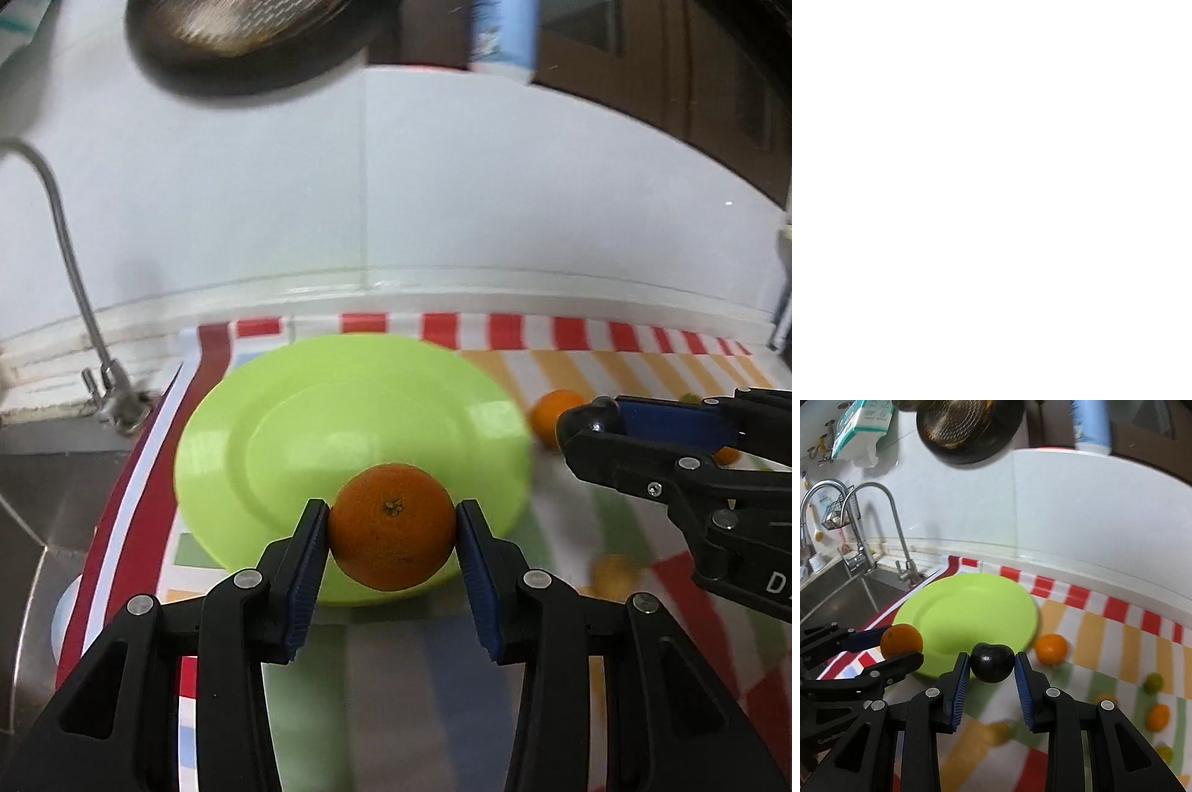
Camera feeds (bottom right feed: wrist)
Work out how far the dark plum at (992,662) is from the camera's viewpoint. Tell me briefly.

I'd estimate 108 mm.

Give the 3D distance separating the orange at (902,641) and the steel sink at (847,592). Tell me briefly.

Around 469 mm, point to point.

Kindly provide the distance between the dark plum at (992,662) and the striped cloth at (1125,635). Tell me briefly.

They're about 233 mm apart.

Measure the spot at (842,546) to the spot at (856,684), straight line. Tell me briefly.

They're about 1074 mm apart.

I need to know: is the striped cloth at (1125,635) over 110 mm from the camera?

Yes

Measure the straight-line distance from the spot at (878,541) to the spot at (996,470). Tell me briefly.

Roughly 537 mm in a straight line.

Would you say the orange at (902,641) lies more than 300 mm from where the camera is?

No

